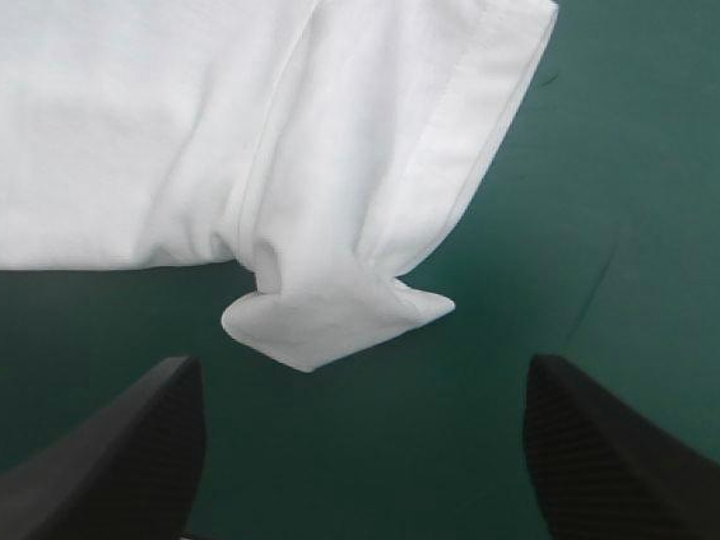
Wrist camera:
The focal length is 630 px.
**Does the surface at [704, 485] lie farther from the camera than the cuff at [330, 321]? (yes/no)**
No

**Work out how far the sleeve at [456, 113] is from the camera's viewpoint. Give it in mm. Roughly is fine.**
239 mm

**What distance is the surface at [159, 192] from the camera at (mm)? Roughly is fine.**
255 mm

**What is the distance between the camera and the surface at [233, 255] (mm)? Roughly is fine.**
249 mm

